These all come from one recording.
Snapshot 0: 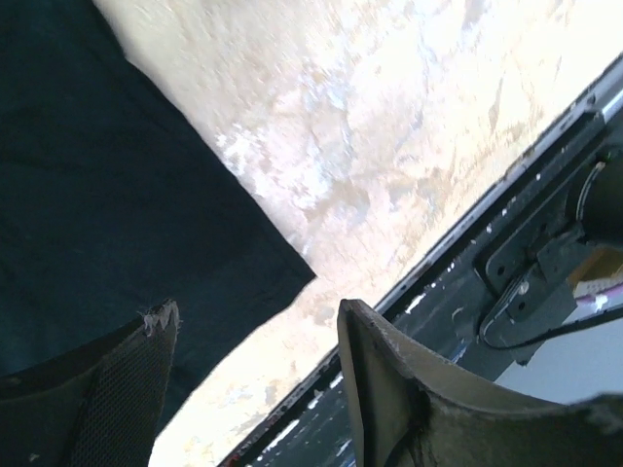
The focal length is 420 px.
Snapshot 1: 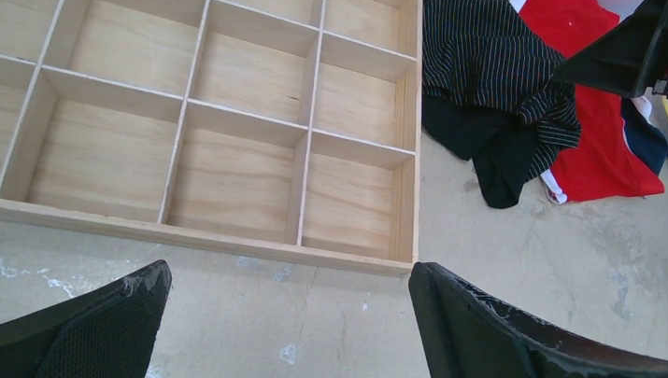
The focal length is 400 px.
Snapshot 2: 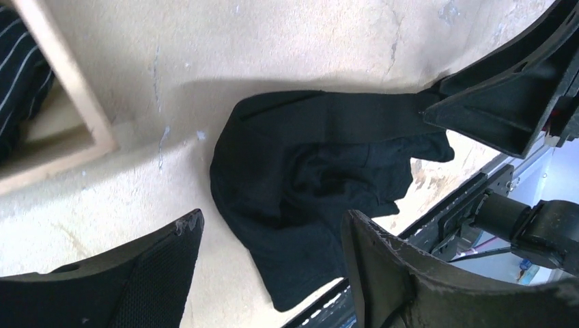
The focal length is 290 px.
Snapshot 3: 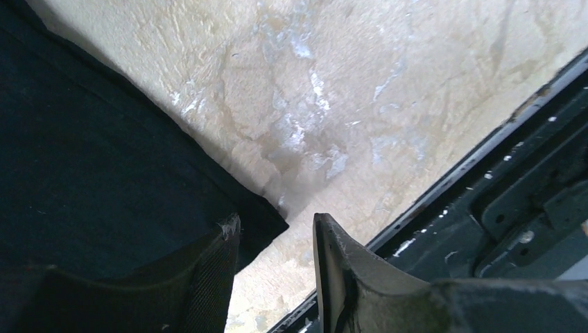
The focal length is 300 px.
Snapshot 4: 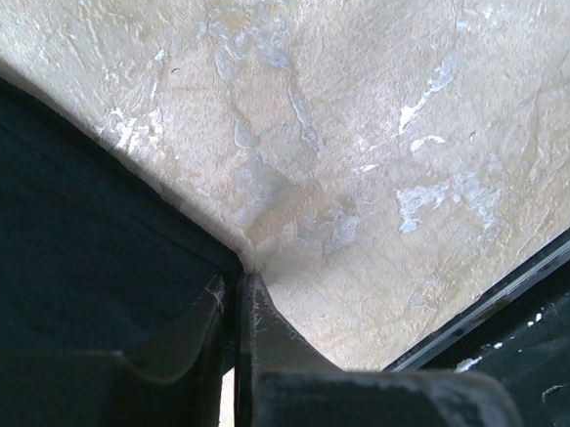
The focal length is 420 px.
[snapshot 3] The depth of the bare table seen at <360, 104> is 0.151 m.
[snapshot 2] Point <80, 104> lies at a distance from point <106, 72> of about 0.051 m.
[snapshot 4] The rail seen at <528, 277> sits 0.156 m from the camera.
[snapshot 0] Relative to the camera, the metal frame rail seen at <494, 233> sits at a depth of 0.277 m.
